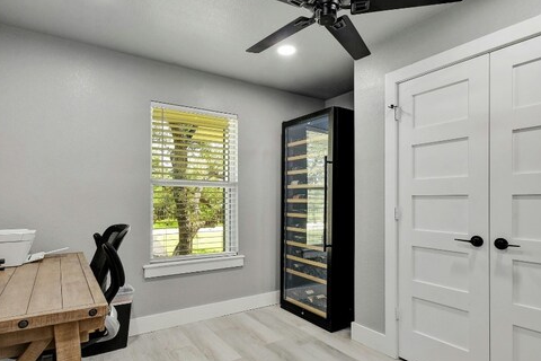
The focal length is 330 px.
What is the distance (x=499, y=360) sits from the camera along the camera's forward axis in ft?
6.18

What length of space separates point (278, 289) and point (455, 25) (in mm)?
3016

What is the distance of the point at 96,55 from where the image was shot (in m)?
2.90

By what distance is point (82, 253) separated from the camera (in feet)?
8.47

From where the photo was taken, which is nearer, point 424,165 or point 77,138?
point 424,165

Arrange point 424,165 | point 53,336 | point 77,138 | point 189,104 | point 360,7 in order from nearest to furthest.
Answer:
point 53,336, point 360,7, point 424,165, point 77,138, point 189,104

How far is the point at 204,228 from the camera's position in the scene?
3419mm

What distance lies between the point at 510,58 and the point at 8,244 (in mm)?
3165

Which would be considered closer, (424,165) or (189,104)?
(424,165)

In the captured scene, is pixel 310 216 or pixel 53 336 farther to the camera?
pixel 310 216

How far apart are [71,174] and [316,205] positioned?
7.32 ft

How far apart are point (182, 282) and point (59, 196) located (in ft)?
4.29

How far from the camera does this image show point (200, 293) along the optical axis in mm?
3302

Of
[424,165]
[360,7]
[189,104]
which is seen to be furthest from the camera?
[189,104]

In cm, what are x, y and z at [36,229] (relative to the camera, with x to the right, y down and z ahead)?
(-182, 38, 259)

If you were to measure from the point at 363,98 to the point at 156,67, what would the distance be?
194 cm

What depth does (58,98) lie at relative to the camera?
2725 mm

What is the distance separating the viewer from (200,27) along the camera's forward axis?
255 centimetres

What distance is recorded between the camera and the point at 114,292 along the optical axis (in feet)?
6.03

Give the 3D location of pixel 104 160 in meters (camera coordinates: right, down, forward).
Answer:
(-1.44, -0.17, 2.89)

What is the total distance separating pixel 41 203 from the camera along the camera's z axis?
8.59 feet

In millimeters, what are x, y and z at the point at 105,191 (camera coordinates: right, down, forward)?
(-1427, 97, 2883)

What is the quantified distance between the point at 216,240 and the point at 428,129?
7.49ft
